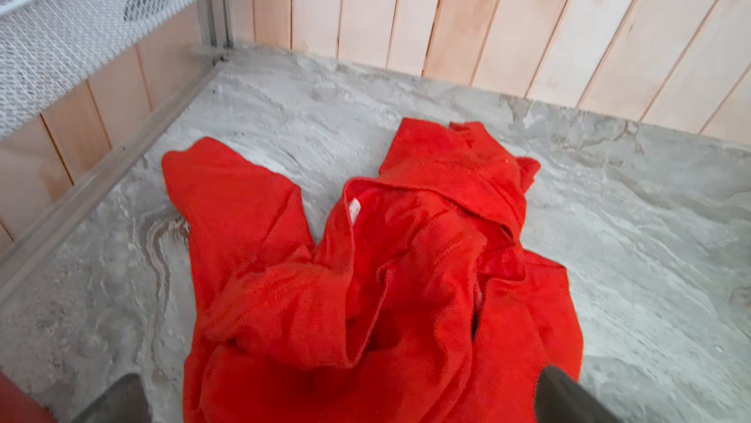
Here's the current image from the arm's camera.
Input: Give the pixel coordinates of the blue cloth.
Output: No blue cloth visible
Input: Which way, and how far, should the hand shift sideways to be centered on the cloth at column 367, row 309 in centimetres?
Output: right 1.8
